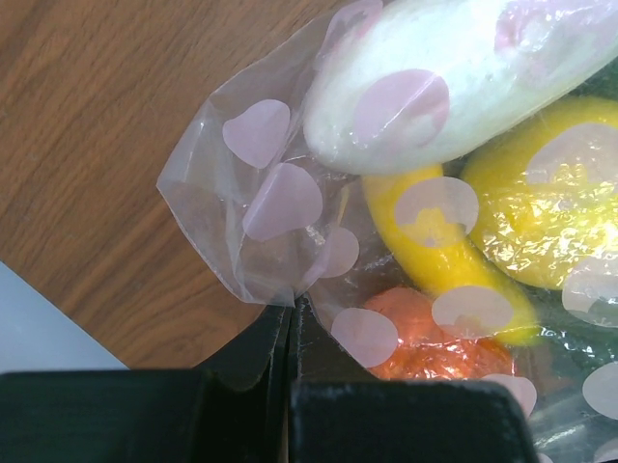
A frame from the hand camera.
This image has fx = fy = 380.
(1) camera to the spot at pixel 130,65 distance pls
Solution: 18 centimeters
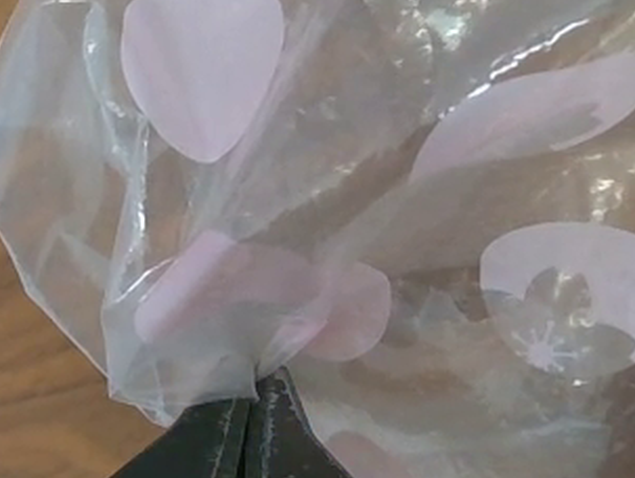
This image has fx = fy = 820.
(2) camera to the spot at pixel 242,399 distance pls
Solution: 12 centimeters
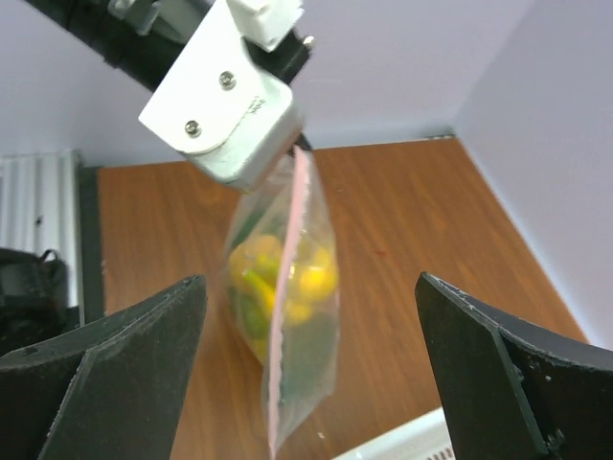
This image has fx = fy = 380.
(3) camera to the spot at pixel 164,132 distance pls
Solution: 13 centimeters
